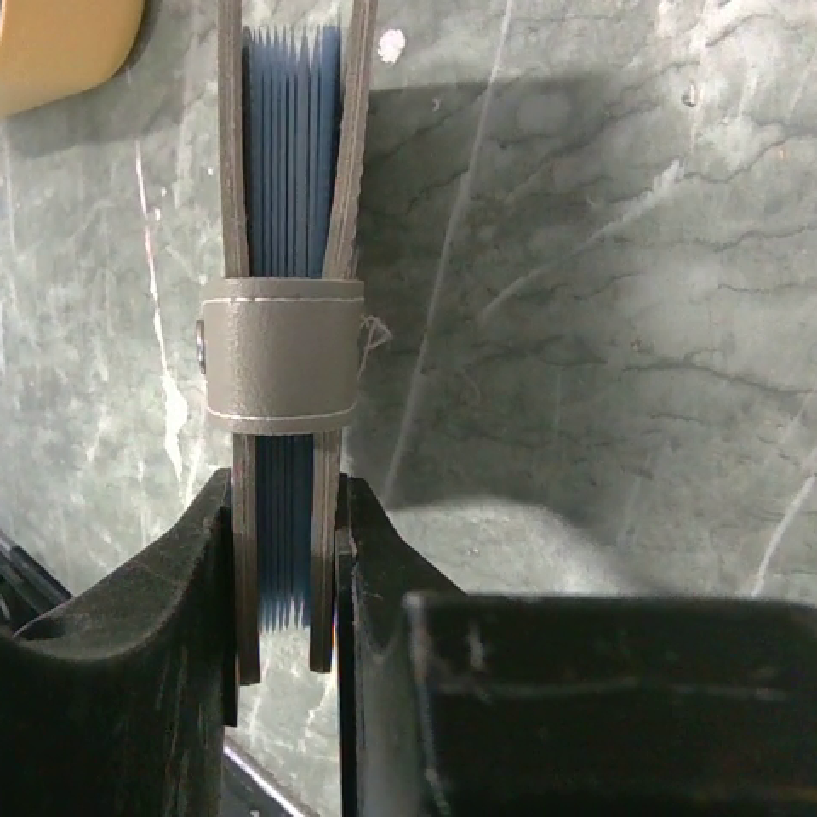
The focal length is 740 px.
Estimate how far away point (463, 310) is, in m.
0.15
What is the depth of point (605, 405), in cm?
13.0
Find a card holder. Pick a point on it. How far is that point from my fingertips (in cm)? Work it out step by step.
Where the fingertips would meet: pixel (299, 498), depth ≈ 14.9 cm
Card holder: pixel (283, 349), depth ≈ 10.1 cm
Ahead = object depth - fingertip depth = 10.1 - 14.9 = -4.8 cm
Right of the fingertips ≈ 0.0 cm
Down from the fingertips ≈ -2.6 cm
Straight-line distance = sqrt(ahead^2 + right^2 + down^2) = sqrt((-4.8)^2 + 0.0^2 + (-2.6)^2) = 5.5 cm
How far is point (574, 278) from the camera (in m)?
0.13
